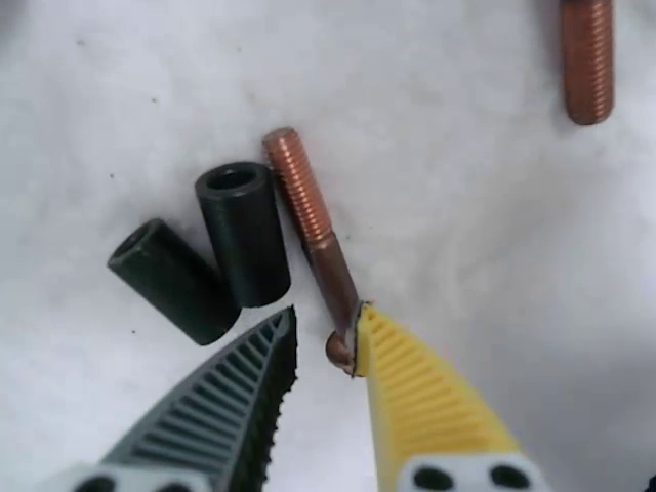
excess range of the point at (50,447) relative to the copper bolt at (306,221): 6.8 centimetres
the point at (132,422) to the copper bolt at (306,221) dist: 11.7 centimetres
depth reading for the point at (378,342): 11.5 centimetres
